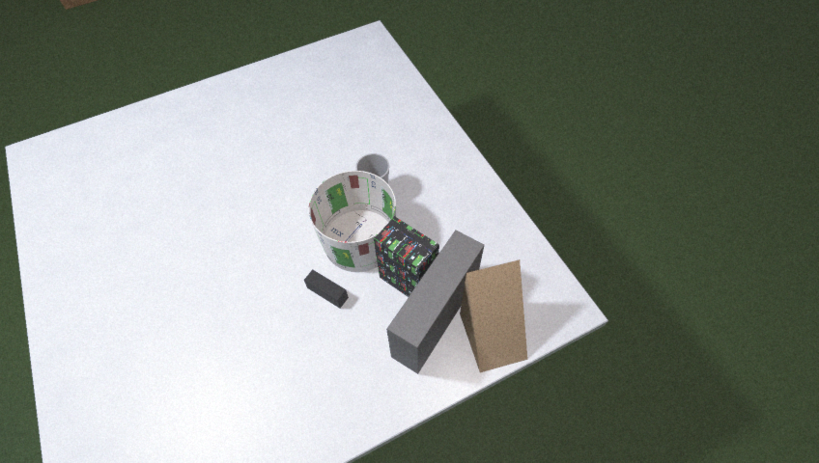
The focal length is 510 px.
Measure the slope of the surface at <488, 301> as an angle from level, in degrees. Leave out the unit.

56

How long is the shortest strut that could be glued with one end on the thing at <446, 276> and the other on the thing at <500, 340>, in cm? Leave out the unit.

0.6

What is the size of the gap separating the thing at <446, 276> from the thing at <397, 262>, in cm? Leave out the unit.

0.7

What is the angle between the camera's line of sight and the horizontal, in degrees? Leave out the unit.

59

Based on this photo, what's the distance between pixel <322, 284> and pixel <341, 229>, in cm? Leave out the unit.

15.5

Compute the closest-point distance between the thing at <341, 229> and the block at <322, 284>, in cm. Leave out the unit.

4.1

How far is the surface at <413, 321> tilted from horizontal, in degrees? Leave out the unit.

0

